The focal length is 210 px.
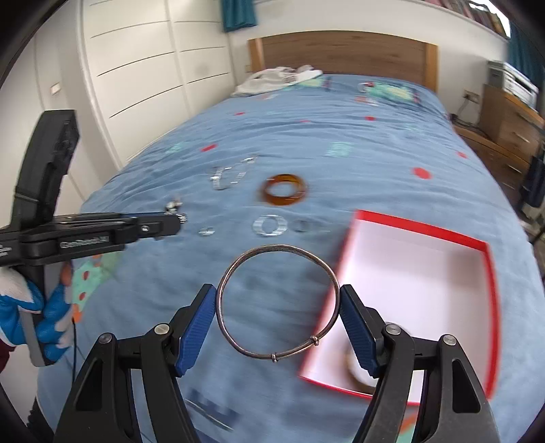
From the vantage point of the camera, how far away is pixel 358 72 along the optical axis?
1.168m

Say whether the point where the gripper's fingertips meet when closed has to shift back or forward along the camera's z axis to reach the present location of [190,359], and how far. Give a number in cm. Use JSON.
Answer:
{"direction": "back", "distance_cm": 6.4}

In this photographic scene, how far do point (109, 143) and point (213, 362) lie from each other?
1.286 metres

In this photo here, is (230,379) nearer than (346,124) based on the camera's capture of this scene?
Yes

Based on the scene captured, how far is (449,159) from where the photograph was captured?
41.6cm

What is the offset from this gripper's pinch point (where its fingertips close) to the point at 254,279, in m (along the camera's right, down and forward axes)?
(-0.028, 0.020, 0.115)

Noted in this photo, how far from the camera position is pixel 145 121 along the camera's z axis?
1.020 metres

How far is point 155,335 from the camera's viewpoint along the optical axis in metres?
0.063

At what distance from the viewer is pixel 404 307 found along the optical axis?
19.4cm

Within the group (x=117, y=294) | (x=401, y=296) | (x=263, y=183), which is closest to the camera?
(x=401, y=296)

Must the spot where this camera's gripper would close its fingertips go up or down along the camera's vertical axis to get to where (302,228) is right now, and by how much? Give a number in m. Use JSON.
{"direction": "up", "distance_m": 0.043}

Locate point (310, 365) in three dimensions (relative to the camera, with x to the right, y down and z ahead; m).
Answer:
(0.031, 0.122, 0.165)

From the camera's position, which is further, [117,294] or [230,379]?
[117,294]

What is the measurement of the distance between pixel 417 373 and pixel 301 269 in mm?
184

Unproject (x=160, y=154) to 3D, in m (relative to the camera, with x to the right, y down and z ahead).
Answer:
(-0.413, -0.276, 0.622)

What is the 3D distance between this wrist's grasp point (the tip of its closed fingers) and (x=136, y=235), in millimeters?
112

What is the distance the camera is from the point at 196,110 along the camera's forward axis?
1397 millimetres

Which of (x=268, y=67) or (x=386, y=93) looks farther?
(x=268, y=67)

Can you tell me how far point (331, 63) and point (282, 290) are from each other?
174.4 cm

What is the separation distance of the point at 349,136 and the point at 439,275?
44.4 cm

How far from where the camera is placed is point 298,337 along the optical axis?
0.190 metres

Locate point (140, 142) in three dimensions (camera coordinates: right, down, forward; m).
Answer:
(-0.875, -0.574, 1.043)

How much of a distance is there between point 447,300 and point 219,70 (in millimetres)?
2148

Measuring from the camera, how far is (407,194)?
0.321 m

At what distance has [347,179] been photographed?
366 mm

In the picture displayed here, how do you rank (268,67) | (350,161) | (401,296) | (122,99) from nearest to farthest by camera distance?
1. (401,296)
2. (350,161)
3. (122,99)
4. (268,67)

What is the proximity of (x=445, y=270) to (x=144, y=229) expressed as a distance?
0.337 metres
